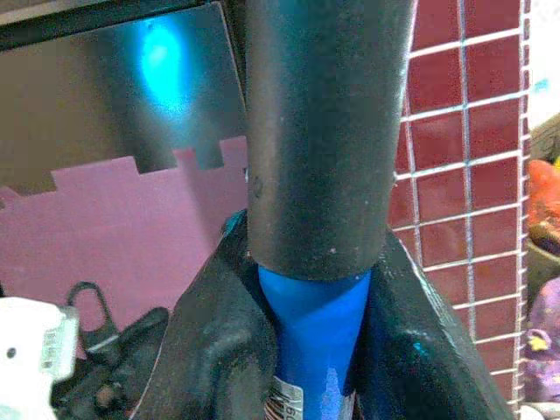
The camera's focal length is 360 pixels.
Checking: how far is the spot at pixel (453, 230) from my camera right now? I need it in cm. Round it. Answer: The z-distance from the camera to the spot at pixel (453, 230) is 33 cm.
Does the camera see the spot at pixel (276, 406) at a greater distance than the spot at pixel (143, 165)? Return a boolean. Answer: false
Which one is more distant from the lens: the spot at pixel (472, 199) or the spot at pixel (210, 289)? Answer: Between the spot at pixel (472, 199) and the spot at pixel (210, 289), the more distant from the lens is the spot at pixel (472, 199).
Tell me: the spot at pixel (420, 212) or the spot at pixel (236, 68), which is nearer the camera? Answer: Of the spot at pixel (420, 212) and the spot at pixel (236, 68), the lower depth value goes to the spot at pixel (420, 212).
